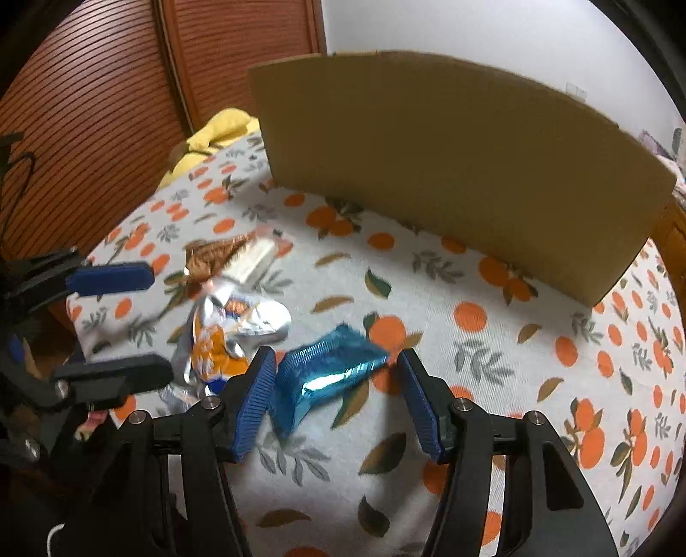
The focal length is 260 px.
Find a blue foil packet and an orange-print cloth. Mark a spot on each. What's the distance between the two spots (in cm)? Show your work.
Blue foil packet: pixel (315, 372), depth ≈ 10.9 cm
Orange-print cloth: pixel (353, 484), depth ≈ 9.2 cm
Gap across the image ≈ 5.3 cm
Depth gap = 10.9 − 9.2 = 1.7 cm
Straight-line distance = √(gap across the image² + depth gap²) = √(5.3² + 1.7²) = 5.6 cm
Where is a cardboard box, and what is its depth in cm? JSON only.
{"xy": [491, 159], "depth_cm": 11.5}
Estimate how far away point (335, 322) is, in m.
0.145
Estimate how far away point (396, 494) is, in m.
0.086
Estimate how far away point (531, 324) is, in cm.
12.9
